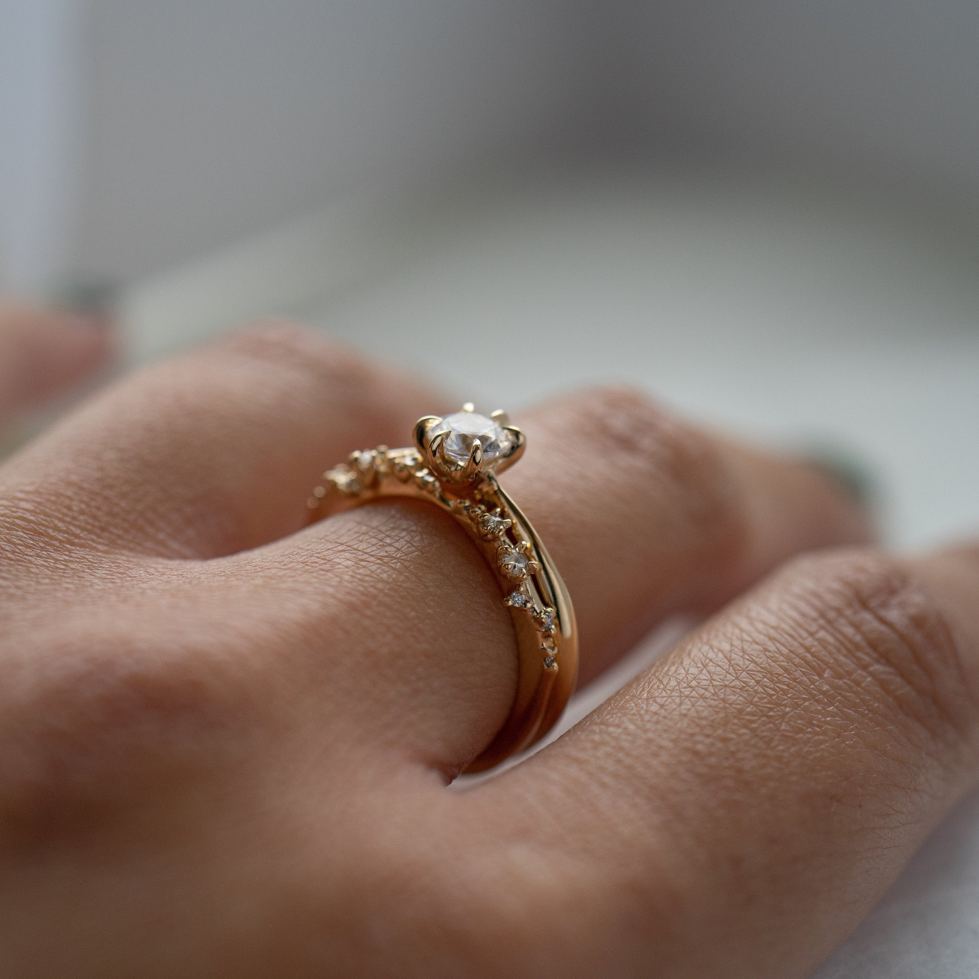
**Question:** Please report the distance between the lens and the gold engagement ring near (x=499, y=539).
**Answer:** 0.093 metres

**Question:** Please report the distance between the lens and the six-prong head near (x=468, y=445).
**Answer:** 0.093 metres

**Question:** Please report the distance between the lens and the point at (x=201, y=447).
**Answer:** 0.103 metres

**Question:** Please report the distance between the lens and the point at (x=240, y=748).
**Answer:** 0.083 metres

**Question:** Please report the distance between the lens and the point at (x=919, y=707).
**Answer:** 0.093 metres

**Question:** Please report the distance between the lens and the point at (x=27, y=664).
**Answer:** 0.083 metres

